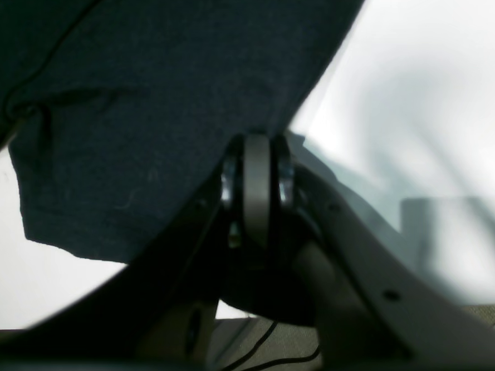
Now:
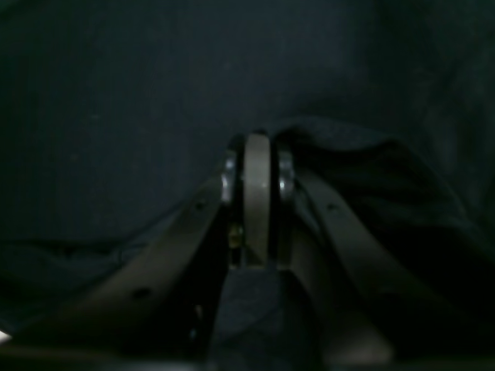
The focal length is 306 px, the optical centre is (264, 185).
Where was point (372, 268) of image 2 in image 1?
on the gripper
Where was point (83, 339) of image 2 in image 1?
on the gripper
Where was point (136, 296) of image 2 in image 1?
on the gripper
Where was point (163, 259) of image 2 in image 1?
on the gripper
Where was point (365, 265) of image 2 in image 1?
on the gripper
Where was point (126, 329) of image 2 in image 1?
on the gripper
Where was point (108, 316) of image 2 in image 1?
on the gripper
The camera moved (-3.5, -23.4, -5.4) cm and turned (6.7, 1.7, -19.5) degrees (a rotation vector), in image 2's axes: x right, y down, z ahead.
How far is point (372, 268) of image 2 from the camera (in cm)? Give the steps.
In image 1: it moves with the camera, so can't triangulate
Depth ~ 6.4 cm
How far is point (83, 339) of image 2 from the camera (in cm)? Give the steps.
In image 1: it moves with the camera, so can't triangulate
Depth ~ 4.7 cm
